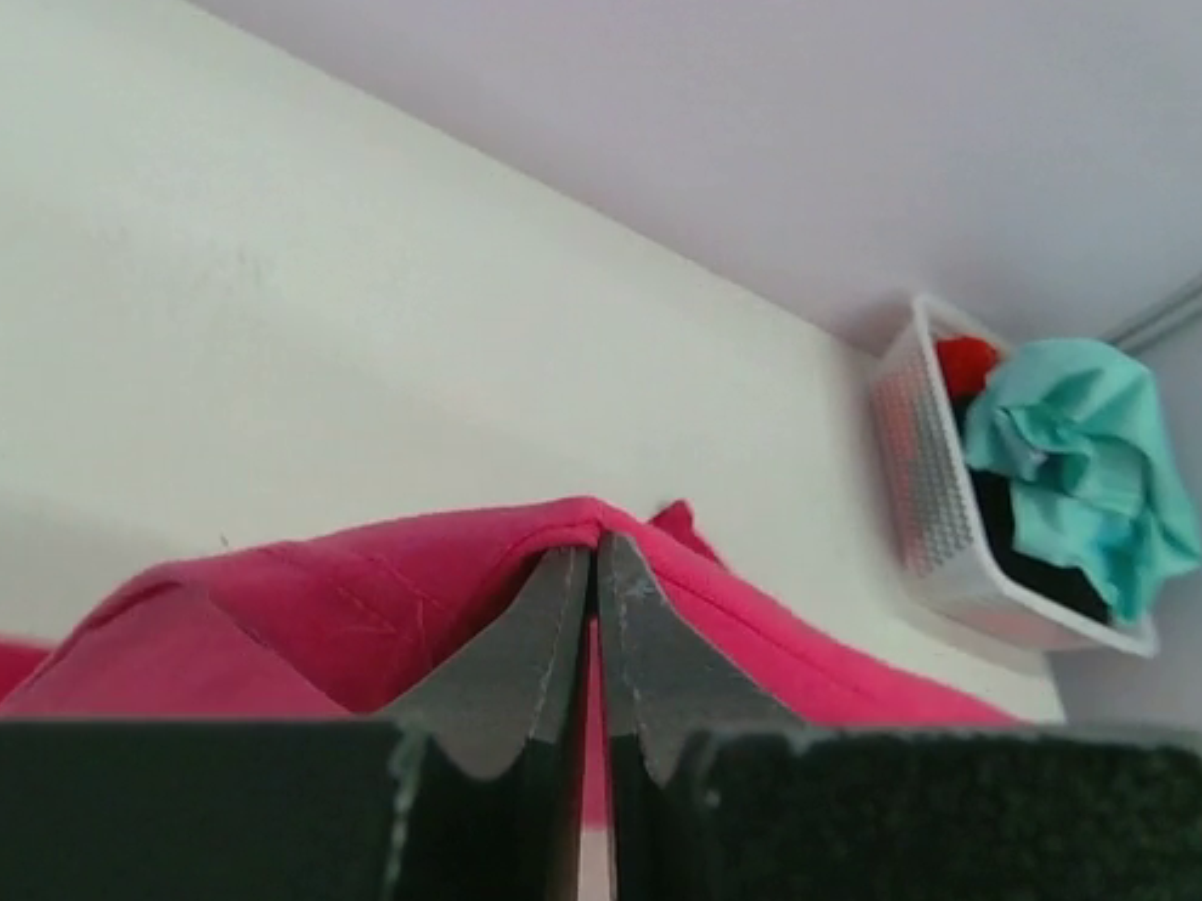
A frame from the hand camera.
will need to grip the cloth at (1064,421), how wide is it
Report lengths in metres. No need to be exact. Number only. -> 0.15
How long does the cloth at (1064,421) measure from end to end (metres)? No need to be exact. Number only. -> 0.25
